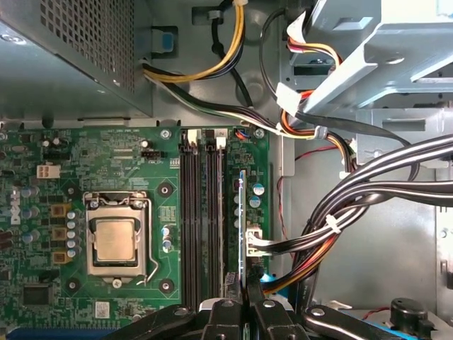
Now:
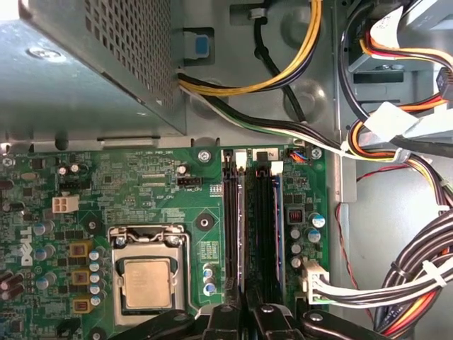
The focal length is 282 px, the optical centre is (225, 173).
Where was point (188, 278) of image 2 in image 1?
[150, 237]
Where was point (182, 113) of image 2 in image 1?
[149, 99]
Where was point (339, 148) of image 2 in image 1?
[275, 128]
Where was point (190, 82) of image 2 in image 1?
[152, 71]
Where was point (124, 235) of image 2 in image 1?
[96, 199]
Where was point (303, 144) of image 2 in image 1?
[248, 125]
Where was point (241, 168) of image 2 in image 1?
[193, 143]
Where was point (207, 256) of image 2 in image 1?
[166, 218]
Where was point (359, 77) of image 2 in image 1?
[301, 70]
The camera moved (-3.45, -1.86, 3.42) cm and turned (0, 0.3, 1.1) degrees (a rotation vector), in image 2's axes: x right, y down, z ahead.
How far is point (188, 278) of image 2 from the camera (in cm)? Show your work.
Match in image 1: (150, 237)
Lens distortion: small
Without the rotation = (150, 237) rotated by (0, -0.3, -1.1) degrees = (150, 239)
Disparity in y = 239 − 278 = -39 px
Pixels from centre = 239 − 173 = 66 px
Depth = (focal length × move down − pixels from centre × move ahead) ÷ disparity = (282 × (-1.86) − 66 × 3.42) ÷ (-39) = (-524.52 − 225.72) ÷ (-39) = -750.24 ÷ (-39) = 19.2 cm
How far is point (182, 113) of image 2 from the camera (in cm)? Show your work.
Match in image 1: (149, 99)
Lens distortion: small
Without the rotation = (149, 99) rotated by (0, -0.3, -1.1) degrees = (146, 100)
Disparity in x = 146 − 182 = -36 px
Pixels from centre = 146 − 225 = -79 px
Depth = (focal length × move right − pixels from centre × move ahead) ÷ disparity = (282 × (-3.45) − (-79) × 3.42) ÷ (-36) = (-972.9 − (-270.18)) ÷ (-36) = -702.72 ÷ (-36) = 19.5 cm
